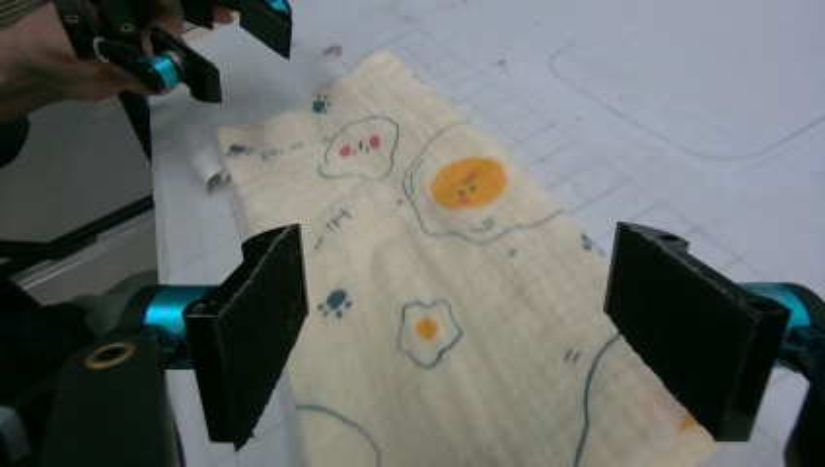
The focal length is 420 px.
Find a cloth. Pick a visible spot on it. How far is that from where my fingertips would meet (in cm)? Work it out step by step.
Where the fingertips would meet: at (445, 257), depth ≈ 11.2 cm
Cloth: at (466, 364), depth ≈ 16.8 cm
Ahead = object depth - fingertip depth = 16.8 - 11.2 = 5.6 cm
Right of the fingertips ≈ 1.3 cm
Down from the fingertips ≈ 4.6 cm
Straight-line distance = sqrt(ahead^2 + right^2 + down^2) = sqrt(5.6^2 + 1.3^2 + 4.6^2) = 7.4 cm
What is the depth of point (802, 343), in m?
0.067
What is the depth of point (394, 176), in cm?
24.9
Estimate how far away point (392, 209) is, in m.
0.231
